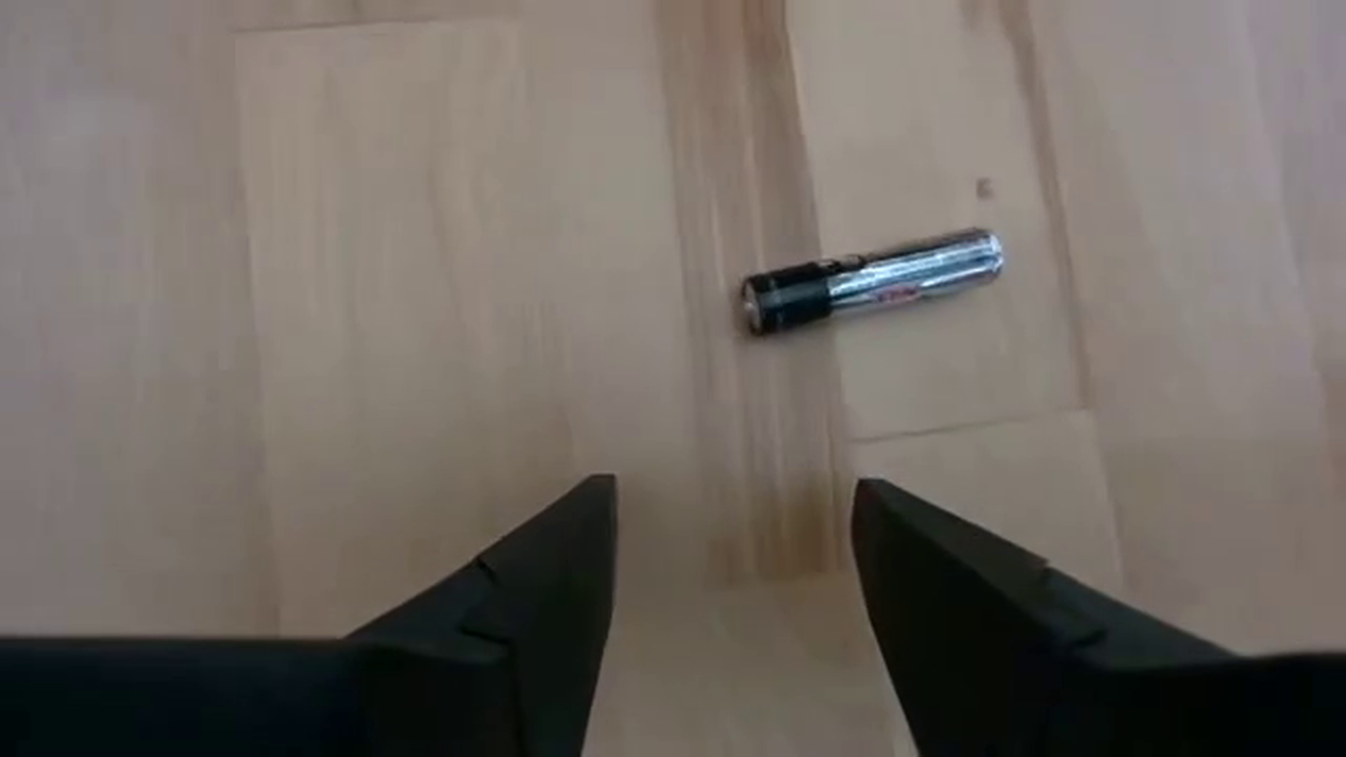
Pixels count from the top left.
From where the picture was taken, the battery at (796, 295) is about 4.4in away.
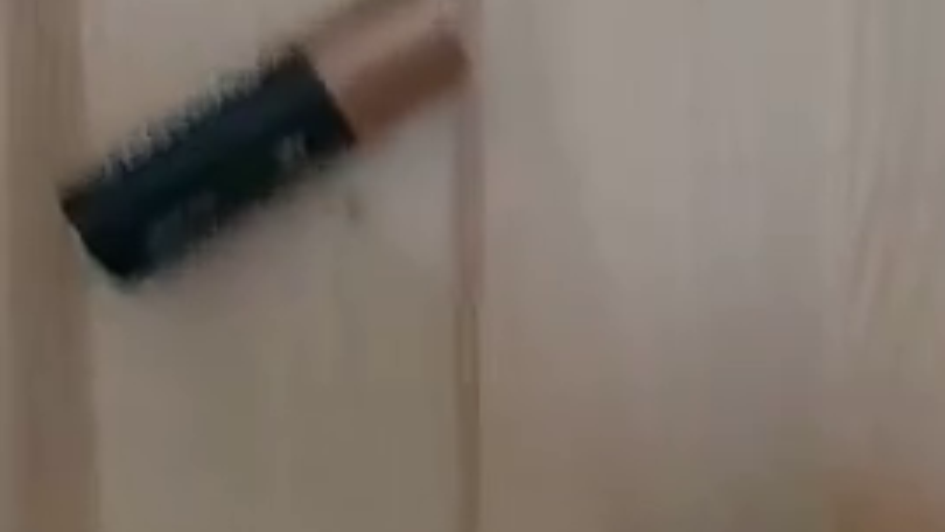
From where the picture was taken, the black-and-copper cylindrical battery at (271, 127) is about 4.9in away.
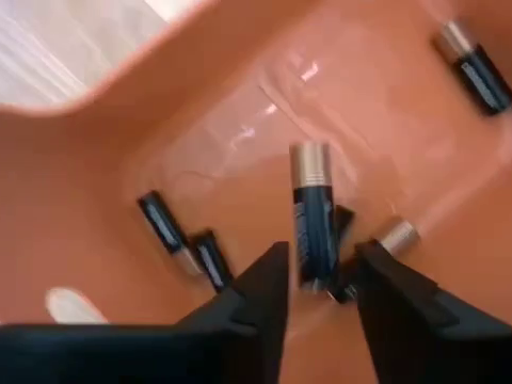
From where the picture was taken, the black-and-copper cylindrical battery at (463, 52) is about 6.0in away.
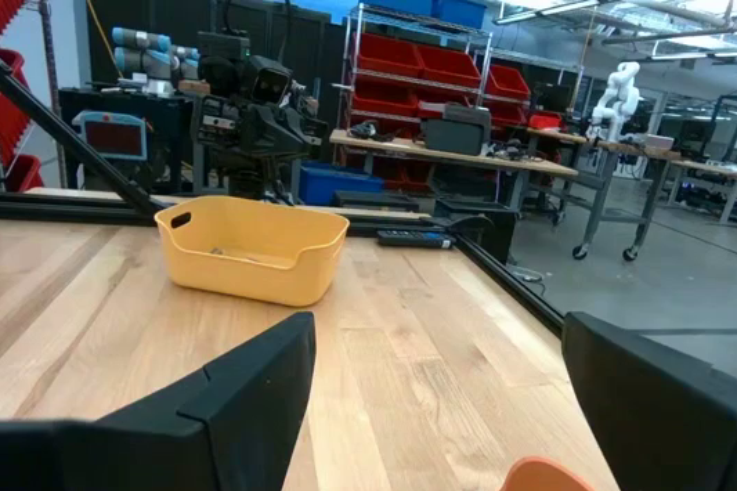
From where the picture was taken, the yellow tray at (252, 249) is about 24.0in away.
